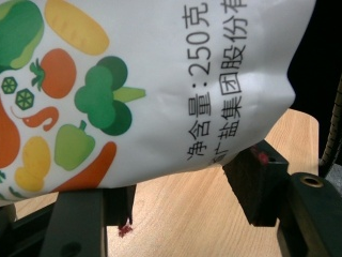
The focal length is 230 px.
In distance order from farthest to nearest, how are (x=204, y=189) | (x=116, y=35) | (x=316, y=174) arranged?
(x=316, y=174) → (x=204, y=189) → (x=116, y=35)

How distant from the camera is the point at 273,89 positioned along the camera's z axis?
2.47 inches

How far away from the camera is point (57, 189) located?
63mm

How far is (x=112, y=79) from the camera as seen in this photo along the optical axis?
0.056 metres

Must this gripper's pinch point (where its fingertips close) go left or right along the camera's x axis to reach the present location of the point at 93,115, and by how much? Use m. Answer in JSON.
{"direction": "left", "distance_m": 0.023}

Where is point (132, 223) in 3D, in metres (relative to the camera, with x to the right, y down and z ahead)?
(-0.031, 0.075, 0.181)

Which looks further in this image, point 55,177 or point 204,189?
point 204,189

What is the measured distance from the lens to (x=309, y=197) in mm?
63

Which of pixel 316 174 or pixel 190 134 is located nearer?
pixel 190 134

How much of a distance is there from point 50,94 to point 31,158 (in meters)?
0.019

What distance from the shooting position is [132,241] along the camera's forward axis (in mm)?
168

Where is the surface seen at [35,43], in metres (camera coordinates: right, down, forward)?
(-0.033, -0.021, 0.055)

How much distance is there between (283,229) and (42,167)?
7.6 centimetres

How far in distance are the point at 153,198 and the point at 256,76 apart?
0.164 meters

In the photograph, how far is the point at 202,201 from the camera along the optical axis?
0.672 ft

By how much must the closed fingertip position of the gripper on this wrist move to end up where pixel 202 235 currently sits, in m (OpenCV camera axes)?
(0.020, 0.074, 0.063)

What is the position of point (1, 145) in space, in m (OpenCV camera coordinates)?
(-0.046, 0.005, 0.060)

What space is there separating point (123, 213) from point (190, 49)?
53mm

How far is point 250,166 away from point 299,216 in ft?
0.068

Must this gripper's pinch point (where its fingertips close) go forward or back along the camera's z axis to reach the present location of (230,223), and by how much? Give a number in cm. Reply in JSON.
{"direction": "forward", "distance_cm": 7.5}

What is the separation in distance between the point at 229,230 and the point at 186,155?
0.146 metres

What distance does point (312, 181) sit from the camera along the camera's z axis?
0.235ft

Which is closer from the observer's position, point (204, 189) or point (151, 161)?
point (151, 161)

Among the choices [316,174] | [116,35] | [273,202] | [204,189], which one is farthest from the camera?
[316,174]

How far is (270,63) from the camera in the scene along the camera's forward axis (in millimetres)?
62

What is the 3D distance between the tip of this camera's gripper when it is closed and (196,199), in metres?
0.109

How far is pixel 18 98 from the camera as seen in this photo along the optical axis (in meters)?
0.058
